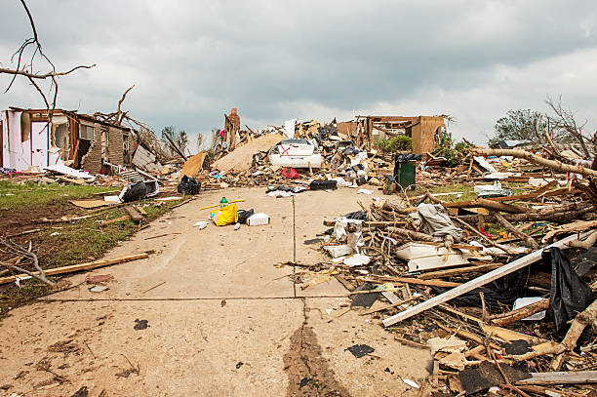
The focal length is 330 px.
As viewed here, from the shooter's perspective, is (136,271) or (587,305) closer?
(587,305)

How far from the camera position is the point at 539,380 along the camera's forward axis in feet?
7.24

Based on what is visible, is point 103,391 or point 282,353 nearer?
point 103,391

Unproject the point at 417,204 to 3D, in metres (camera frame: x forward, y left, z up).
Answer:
(6.32, -2.25, -0.11)

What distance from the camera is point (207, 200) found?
1017 centimetres

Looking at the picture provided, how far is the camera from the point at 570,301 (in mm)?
2756

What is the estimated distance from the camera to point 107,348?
2.71 meters

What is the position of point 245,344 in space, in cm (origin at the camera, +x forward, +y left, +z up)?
(279, 45, -123)

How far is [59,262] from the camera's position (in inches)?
183

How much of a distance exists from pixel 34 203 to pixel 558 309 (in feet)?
37.2

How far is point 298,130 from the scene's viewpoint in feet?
67.4

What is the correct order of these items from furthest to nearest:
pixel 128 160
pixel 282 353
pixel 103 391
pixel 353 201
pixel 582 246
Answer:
pixel 128 160 → pixel 353 201 → pixel 582 246 → pixel 282 353 → pixel 103 391

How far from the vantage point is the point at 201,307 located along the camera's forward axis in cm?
345

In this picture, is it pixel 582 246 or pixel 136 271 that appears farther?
pixel 136 271

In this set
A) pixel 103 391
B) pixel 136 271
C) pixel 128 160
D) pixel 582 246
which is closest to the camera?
pixel 103 391

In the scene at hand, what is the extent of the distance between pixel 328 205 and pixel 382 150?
42.3 feet

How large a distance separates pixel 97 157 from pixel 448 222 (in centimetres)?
2168

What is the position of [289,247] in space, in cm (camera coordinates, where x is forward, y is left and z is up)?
(557, 16, -82)

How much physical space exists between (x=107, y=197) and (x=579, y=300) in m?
11.0

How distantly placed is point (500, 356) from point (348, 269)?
217 centimetres

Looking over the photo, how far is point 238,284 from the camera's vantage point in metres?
4.11

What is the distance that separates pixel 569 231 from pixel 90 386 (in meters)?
4.73

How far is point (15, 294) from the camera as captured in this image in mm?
3744
